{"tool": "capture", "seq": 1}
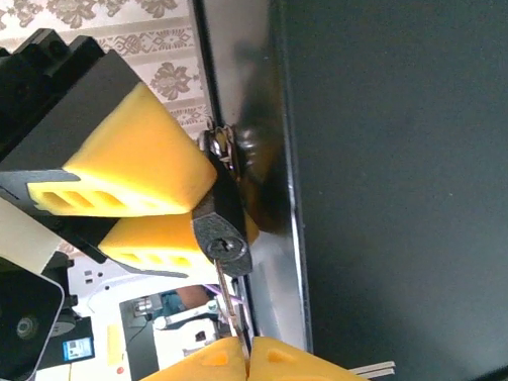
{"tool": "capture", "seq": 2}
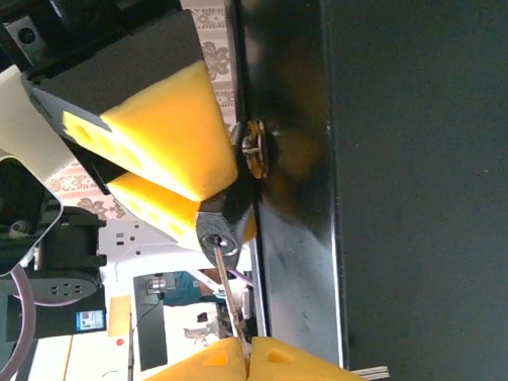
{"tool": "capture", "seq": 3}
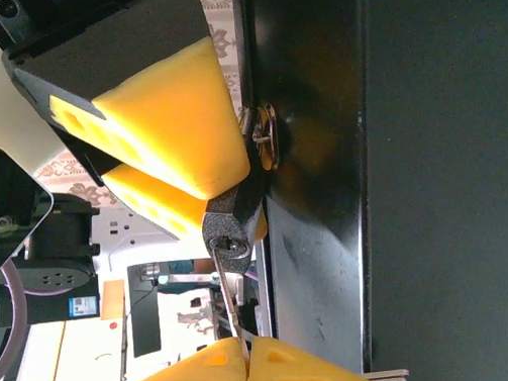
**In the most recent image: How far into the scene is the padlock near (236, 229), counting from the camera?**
9.9 cm

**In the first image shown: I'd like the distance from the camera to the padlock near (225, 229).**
10.8 cm

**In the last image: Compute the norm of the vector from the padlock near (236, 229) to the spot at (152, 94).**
3.9 cm

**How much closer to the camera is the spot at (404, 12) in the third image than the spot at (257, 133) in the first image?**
3.2 cm

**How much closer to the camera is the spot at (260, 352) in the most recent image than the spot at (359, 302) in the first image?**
4.4 cm

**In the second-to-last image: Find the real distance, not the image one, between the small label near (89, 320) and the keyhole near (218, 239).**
100.0 cm

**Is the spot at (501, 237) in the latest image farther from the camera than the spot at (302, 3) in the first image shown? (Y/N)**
Y

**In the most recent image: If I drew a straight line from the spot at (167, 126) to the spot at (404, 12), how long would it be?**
5.7 cm

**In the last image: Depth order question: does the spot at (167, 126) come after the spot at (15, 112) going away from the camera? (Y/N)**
N

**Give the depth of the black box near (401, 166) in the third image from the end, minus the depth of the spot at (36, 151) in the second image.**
-6.1 cm

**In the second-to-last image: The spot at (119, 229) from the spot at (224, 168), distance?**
37.3 cm

